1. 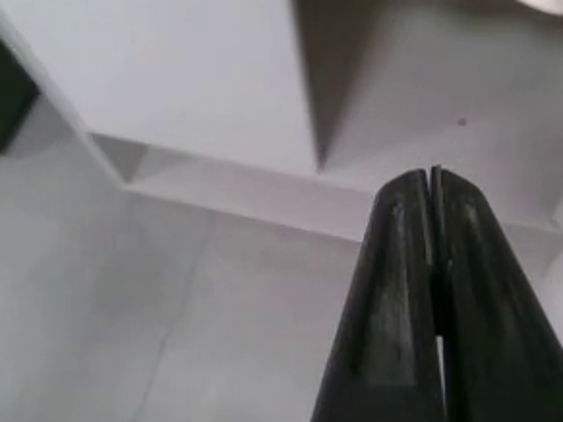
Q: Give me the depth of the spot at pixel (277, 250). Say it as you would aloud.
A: Eighty-four centimetres.
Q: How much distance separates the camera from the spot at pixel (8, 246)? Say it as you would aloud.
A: Ninety-two centimetres.
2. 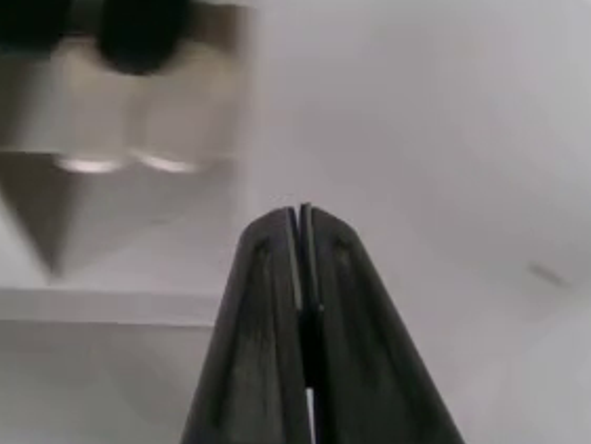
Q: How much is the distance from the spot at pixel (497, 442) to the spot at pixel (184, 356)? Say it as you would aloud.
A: Forty-eight centimetres.
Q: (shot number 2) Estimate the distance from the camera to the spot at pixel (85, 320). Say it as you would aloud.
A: One hundred two centimetres.
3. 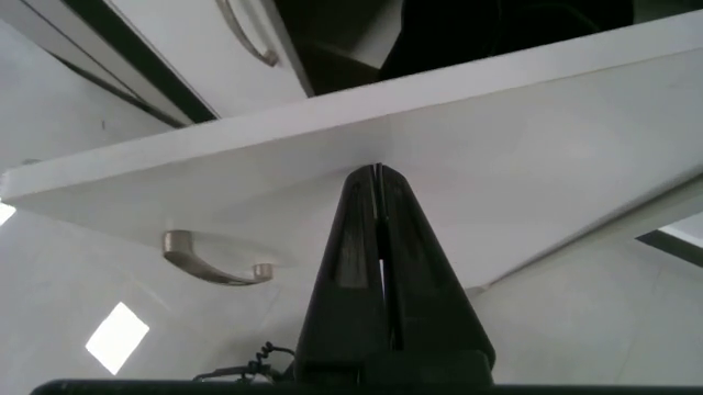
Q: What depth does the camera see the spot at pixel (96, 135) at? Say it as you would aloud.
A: One hundred thirty-one centimetres.
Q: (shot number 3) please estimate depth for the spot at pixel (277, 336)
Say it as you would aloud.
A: Ninety-one centimetres.
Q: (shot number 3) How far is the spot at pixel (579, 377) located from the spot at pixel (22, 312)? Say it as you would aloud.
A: One hundred fifty-four centimetres.
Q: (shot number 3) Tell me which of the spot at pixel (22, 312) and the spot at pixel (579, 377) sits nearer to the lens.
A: The spot at pixel (579, 377).
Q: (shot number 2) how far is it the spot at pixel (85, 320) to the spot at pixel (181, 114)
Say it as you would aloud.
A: Forty-three centimetres.
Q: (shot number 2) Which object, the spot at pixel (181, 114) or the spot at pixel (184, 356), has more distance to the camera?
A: The spot at pixel (184, 356).
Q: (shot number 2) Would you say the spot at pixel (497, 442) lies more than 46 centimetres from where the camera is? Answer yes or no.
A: Yes.
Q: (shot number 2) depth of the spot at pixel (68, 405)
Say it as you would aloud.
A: Ninety-nine centimetres.
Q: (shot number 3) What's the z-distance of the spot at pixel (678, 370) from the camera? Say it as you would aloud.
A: Sixty-nine centimetres.
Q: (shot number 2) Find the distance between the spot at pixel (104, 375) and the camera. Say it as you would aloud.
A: One hundred one centimetres.
